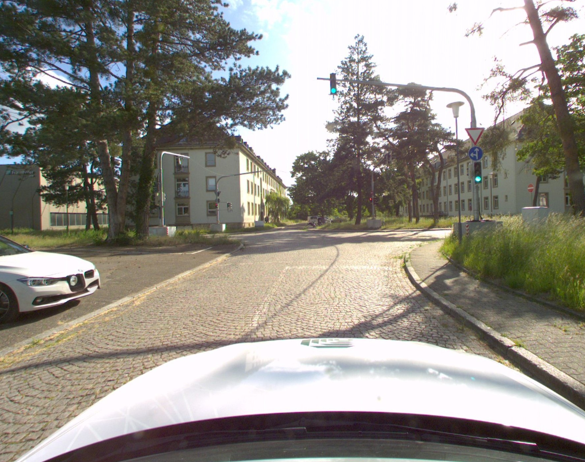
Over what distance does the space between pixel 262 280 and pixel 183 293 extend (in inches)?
74.0

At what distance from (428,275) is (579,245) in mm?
3075

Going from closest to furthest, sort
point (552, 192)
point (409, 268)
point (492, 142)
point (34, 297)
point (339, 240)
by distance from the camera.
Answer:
point (34, 297) → point (409, 268) → point (492, 142) → point (339, 240) → point (552, 192)

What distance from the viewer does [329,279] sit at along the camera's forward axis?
7.87m

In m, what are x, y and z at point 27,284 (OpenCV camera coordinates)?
(-4.18, 0.82, 5.60)

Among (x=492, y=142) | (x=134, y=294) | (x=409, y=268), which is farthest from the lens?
(x=492, y=142)

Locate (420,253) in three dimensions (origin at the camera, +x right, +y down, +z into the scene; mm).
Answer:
(4938, 840, 11956)

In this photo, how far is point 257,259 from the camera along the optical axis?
1236cm

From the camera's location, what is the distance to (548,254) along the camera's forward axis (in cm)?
580

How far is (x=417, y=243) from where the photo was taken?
17.4m

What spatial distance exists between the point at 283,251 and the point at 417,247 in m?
6.20

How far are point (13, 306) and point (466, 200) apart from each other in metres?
66.5

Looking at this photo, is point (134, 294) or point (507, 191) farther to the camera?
point (507, 191)

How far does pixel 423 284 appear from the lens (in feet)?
22.0

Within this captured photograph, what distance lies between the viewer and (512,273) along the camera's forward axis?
5.73m

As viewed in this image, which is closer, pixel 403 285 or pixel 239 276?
pixel 403 285

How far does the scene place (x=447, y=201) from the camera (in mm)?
68680

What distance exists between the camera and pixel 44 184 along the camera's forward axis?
50054 mm

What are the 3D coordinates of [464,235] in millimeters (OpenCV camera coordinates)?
(6403, 165, 11335)

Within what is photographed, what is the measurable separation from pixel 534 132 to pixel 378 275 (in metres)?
11.5

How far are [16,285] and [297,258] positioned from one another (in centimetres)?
797

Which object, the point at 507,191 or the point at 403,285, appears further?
the point at 507,191

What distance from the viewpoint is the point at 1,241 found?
6.98 meters
